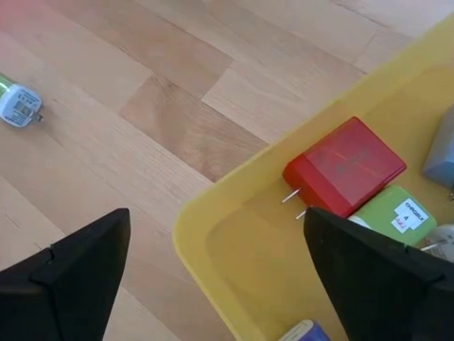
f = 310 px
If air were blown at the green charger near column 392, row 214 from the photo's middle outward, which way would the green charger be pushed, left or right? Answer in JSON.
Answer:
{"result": "right"}
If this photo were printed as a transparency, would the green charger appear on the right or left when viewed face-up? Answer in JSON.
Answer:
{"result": "right"}
